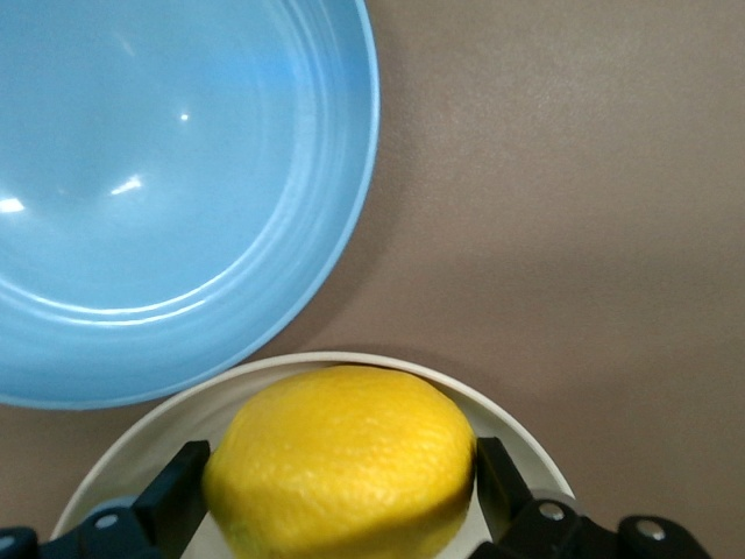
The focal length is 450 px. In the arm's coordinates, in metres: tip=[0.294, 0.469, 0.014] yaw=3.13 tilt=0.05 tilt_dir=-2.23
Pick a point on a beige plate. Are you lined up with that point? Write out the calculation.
Beige plate: pixel (523, 448)
Going straight down, the gripper lands at: (345, 445)
Gap right in the image ≈ 0.065 m
Gap up in the image ≈ -0.003 m
Image right, in the arm's axes = (cos(yaw), sin(yaw)) = (cos(3.13), sin(3.13)) = (-1.000, 0.012)
Image up, in the arm's axes = (-sin(yaw), cos(yaw)) = (-0.012, -1.000)
Move = gap right · image right + gap up · image up = 0.065 · (-1.000, 0.012) + (-0.003) · (-0.012, -1.000) = (-0.065, 0.004) m
New position = tip + move = (0.294, 0.469) + (-0.065, 0.004) = (0.229, 0.473) m
Length of the move = √((-0.065)² + 0.004²) = 0.065 m
Lined up (within 0.02 m)? 0.065 ≥ 0.02, so no
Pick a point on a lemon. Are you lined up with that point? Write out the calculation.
Lemon: pixel (342, 461)
Going straight down, the gripper lands at: (345, 445)
Gap right in the image ≈ 0.001 m
Gap up in the image ≈ 0.015 m, ignoring height (the point only appears below the landing spot because of the viewpoint)
Image right, in the arm's axes = (cos(yaw), sin(yaw)) = (cos(3.13), sin(3.13)) = (-1.000, 0.012)
Image up, in the arm's axes = (-sin(yaw), cos(yaw)) = (-0.012, -1.000)
Move = gap right · image right + gap up · image up = 0.001 · (-1.000, 0.012) + 0.015 · (-0.012, -1.000) = (-0.001, -0.015) m
New position = tip + move = (0.294, 0.469) + (-0.001, -0.015) = (0.293, 0.454) m
Length of the move = √((-0.001)² + (-0.015)²) = 0.015 m
Lined up (within 0.02 m)? 0.015 < 0.02, so yes
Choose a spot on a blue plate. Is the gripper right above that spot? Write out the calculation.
Blue plate: pixel (174, 175)
Going straight down, the gripper lands at: (345, 445)
Gap right in the image ≈ -0.061 m
Gap up in the image ≈ 0.098 m
Image right, in the arm's axes = (cos(yaw), sin(yaw)) = (cos(3.13), sin(3.13)) = (-1.000, 0.012)
Image up, in the arm's axes = (-sin(yaw), cos(yaw)) = (-0.012, -1.000)
Move = gap right · image right + gap up · image up = -0.061 · (-1.000, 0.012) + 0.098 · (-0.012, -1.000) = (0.060, -0.099) m
New position = tip + move = (0.294, 0.469) + (0.060, -0.099) = (0.354, 0.370) m
Length of the move = √(0.060² + (-0.099)²) = 0.116 m
Lined up (within 0.02 m)? 0.116 ≥ 0.02, so no
